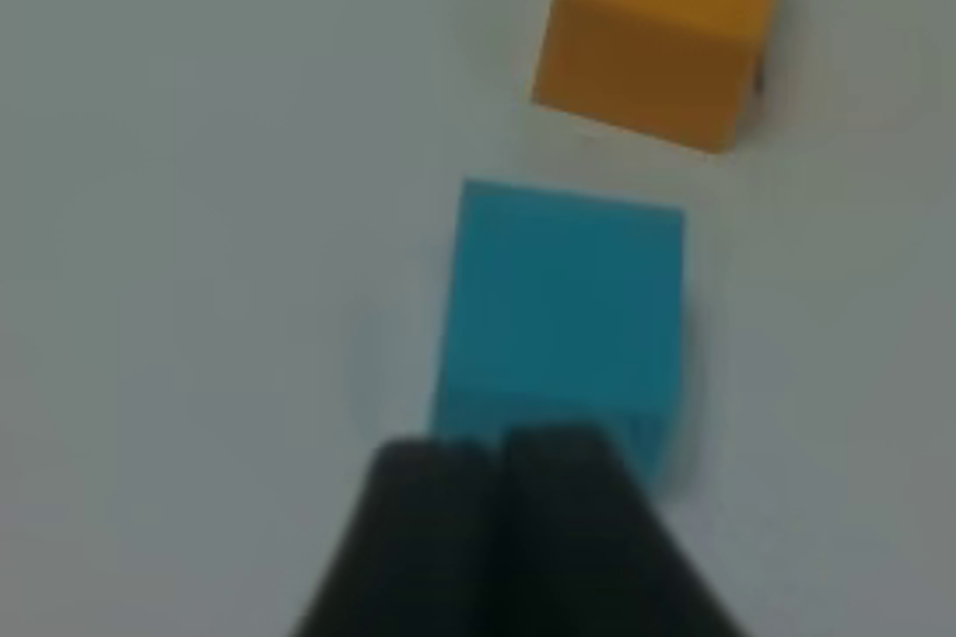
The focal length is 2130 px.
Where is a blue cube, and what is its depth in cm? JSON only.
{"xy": [565, 313], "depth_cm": 35.8}
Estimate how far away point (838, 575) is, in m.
0.373
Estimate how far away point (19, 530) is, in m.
0.366
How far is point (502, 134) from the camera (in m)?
0.424
